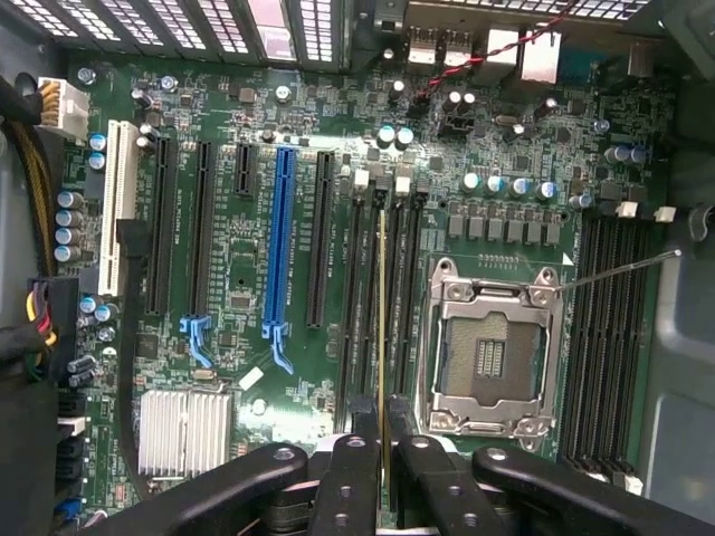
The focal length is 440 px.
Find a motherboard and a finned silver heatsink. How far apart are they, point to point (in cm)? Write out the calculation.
Motherboard: at (272, 187), depth ≈ 23.1 cm
Finned silver heatsink: at (184, 424), depth ≈ 22.8 cm
Offset in the image plane ≈ 13.2 cm
Depth offset = 23.1 − 22.8 = 0.3 cm
Distance = √(offset in the image plane² + depth offset²) = √(13.2² + 0.3²) = 13.2 cm
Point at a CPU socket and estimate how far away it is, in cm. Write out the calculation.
Location: (489, 332)
Edges: (482, 434), (496, 280)
Size in the image = √((496 − 482)² + (434 − 280)²) = 155 px
Real size ≈ 8.4 cm
Depth = focal length × real size / size in the image = 440 × 8.4 / 155 = 23.8 cm
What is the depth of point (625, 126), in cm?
23.8
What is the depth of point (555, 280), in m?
0.237
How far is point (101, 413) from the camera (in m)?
0.233
